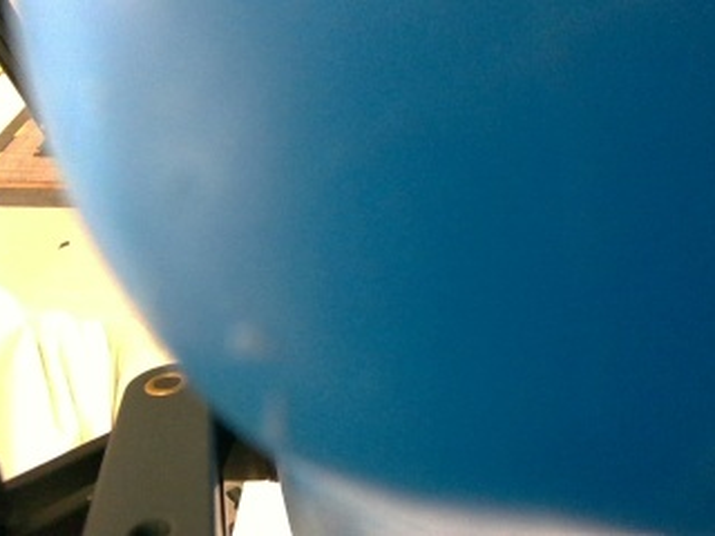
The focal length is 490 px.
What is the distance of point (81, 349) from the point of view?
43.1 centimetres

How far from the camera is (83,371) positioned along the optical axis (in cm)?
41.5

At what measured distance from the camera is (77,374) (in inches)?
16.22

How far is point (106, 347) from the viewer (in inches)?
16.98

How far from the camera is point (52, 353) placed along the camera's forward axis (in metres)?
0.425

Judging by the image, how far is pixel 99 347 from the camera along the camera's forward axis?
432mm
